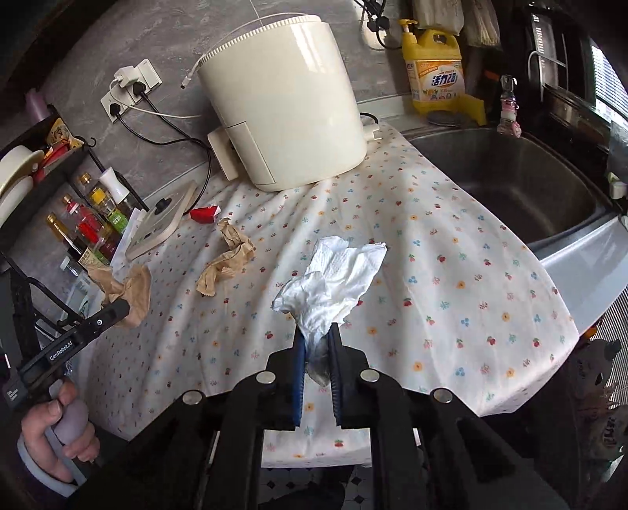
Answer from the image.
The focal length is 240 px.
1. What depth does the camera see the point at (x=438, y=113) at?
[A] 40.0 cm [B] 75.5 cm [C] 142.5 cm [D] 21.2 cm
[A] 40.0 cm
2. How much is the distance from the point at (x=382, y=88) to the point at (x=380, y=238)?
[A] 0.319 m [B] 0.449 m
[B] 0.449 m
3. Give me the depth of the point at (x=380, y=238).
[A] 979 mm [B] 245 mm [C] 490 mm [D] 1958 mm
[B] 245 mm
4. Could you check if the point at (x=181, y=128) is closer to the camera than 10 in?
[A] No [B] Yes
[A] No
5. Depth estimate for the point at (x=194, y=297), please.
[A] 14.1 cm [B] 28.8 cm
[B] 28.8 cm
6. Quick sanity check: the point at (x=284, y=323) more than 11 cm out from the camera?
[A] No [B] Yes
[B] Yes
